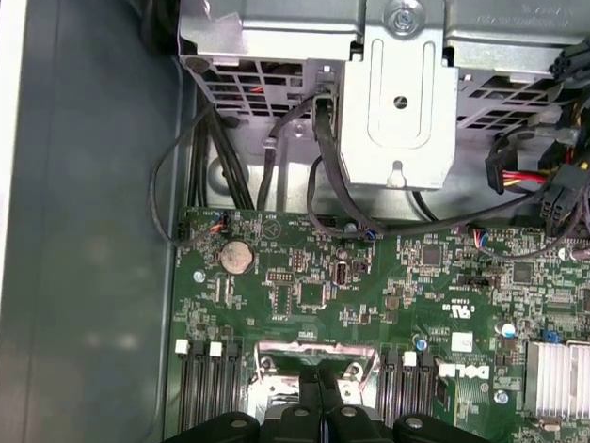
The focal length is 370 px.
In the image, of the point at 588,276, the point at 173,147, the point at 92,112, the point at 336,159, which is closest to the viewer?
the point at 92,112

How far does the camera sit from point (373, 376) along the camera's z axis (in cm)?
23.1

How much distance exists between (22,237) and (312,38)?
13.2 cm

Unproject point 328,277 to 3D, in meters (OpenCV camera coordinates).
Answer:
(0.021, 0.036, 0.235)

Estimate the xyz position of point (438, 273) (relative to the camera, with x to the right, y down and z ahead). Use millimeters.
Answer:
(91, 33, 234)

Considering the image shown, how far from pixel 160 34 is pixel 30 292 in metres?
0.130

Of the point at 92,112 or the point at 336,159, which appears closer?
the point at 92,112

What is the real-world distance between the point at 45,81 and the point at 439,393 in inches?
9.50

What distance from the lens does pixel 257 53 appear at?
6.34 inches

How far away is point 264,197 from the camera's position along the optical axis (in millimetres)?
251

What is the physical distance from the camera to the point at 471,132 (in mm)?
246

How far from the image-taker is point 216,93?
0.688 ft

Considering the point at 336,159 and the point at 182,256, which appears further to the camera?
the point at 182,256

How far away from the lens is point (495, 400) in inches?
9.06

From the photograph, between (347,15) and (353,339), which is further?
(353,339)

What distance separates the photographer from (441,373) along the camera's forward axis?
21.3 centimetres

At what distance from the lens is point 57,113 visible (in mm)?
122

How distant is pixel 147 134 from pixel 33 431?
0.443 ft

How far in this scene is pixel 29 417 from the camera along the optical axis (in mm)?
116

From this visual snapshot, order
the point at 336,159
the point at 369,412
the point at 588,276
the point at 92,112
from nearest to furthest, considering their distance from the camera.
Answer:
the point at 369,412 < the point at 92,112 < the point at 336,159 < the point at 588,276

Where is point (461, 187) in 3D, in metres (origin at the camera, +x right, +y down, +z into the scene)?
(0.112, -0.023, 0.249)

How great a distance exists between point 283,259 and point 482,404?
0.155m

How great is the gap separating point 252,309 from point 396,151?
13.6cm
